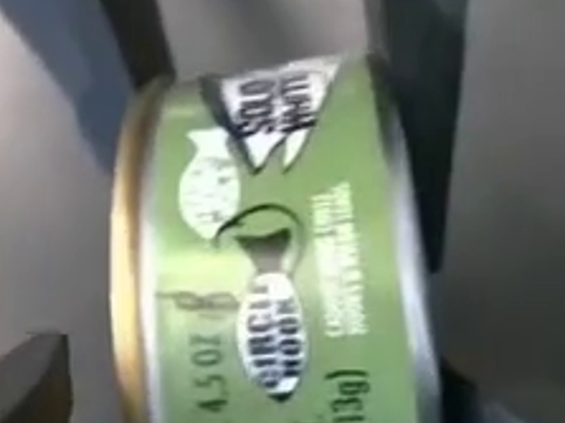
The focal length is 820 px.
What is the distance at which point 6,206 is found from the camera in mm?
241

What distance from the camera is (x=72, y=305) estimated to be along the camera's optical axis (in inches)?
8.26

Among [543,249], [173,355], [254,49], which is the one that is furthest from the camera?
[254,49]

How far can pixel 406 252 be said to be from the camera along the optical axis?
0.293ft

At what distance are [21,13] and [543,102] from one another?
12.6 centimetres

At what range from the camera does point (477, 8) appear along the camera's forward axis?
0.215 m

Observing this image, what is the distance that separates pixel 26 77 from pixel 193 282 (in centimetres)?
20.5

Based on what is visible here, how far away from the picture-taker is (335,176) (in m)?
0.092

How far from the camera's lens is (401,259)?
3.50 inches

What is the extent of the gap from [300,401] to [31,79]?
21.3 centimetres

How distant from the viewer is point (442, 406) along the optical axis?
0.091 metres

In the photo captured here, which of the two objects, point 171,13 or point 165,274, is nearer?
point 165,274

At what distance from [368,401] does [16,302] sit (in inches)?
6.05

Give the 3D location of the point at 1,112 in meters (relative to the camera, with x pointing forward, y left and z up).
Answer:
(0.268, 0.095, 0.033)

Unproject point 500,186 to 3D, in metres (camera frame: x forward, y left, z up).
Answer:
(0.185, -0.046, 0.005)

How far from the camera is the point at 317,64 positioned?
105 millimetres

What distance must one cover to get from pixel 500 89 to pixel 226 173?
12.0 centimetres

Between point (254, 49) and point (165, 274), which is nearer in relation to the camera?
point (165, 274)

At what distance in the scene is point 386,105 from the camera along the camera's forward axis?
9.8 centimetres

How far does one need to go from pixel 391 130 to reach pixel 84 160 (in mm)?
159

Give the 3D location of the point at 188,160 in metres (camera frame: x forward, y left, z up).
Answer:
(0.096, 0.011, 0.006)

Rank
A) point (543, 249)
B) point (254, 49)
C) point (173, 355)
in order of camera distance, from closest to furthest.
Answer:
point (173, 355) < point (543, 249) < point (254, 49)

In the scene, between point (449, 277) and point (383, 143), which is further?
point (449, 277)
